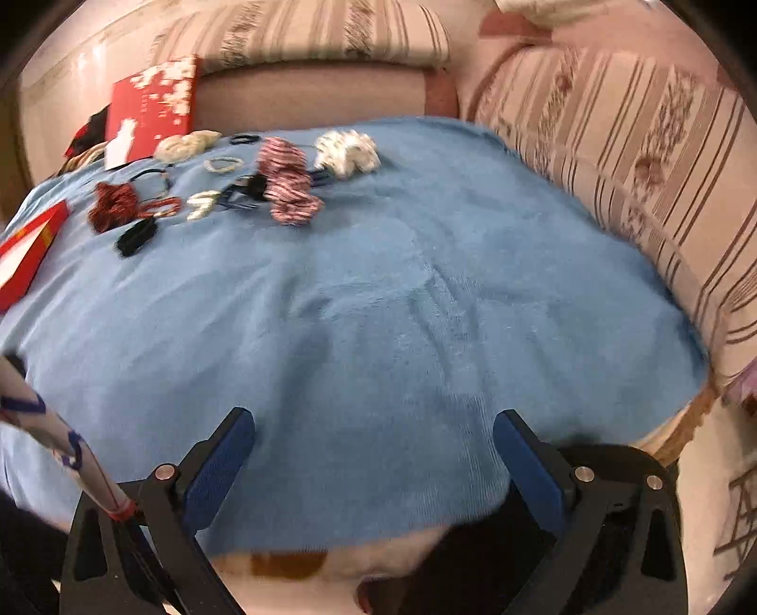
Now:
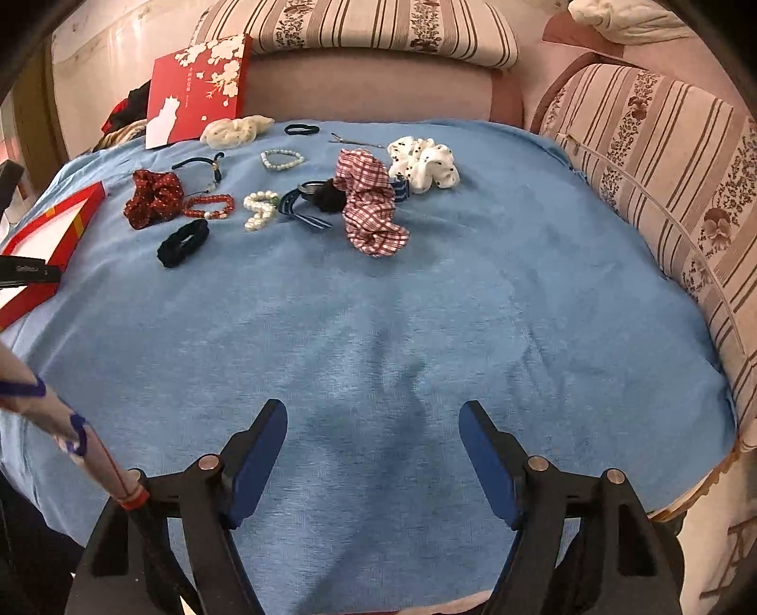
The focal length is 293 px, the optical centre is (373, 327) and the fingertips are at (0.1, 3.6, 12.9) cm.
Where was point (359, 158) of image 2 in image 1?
[274, 143]
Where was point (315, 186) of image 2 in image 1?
[249, 179]
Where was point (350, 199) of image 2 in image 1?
[269, 179]
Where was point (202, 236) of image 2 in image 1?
[152, 229]
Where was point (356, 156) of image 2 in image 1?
[272, 142]
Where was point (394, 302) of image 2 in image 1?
[307, 256]
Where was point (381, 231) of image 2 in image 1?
[295, 200]
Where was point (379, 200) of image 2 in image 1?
[294, 177]
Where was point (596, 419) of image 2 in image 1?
[517, 337]
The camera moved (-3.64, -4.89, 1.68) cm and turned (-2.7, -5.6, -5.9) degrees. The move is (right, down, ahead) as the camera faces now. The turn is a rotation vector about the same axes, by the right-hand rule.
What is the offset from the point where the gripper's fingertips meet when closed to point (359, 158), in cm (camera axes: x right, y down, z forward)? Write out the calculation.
Same point in image 1: (274, 143)
Lens distortion: too large to triangulate
Estimated depth ≈ 18.4 cm
Right of the camera ≈ -1.0 cm
Down from the camera ≈ -12.2 cm
Offset = (right, down, depth) - fingertips = (-1.0, -12.2, 18.4) - (0.1, 3.6, 12.9) = (-1.1, -15.8, 5.5) cm
Between the fingers? no
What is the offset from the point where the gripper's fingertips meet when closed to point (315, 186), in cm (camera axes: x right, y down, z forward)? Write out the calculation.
Same point in image 1: (249, 179)
Lens distortion: too large to triangulate
Estimated depth ≈ 23.7 cm
Right of the camera ≈ -5.2 cm
Down from the camera ≈ -12.7 cm
Offset = (right, down, depth) - fingertips = (-5.2, -12.7, 23.7) - (0.1, 3.6, 12.9) = (-5.3, -16.3, 10.8) cm
Between the fingers? no
